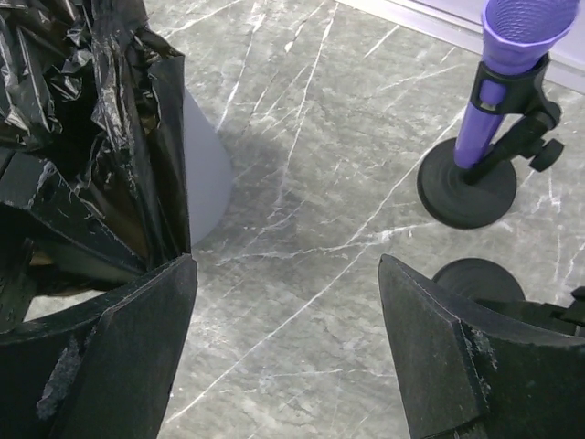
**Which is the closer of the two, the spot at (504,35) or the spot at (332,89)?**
The spot at (504,35)

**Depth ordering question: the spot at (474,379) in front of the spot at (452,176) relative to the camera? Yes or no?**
Yes

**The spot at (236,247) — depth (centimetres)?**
46.5 cm

